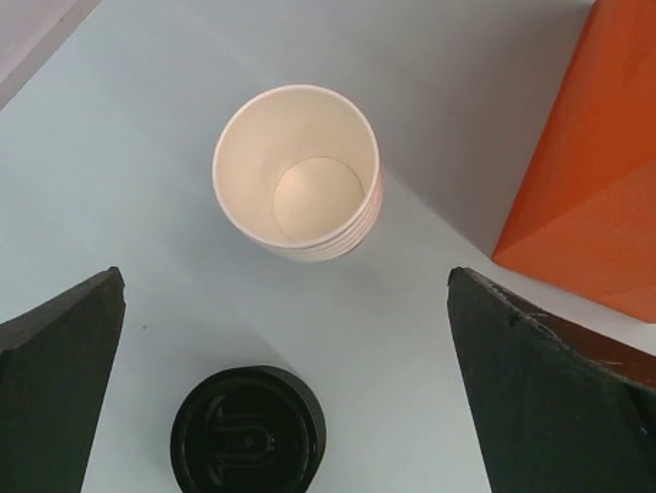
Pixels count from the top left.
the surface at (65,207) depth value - 46 cm
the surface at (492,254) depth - 41 cm
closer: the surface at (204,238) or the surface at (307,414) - the surface at (307,414)
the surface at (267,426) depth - 34 cm
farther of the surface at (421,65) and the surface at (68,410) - the surface at (421,65)
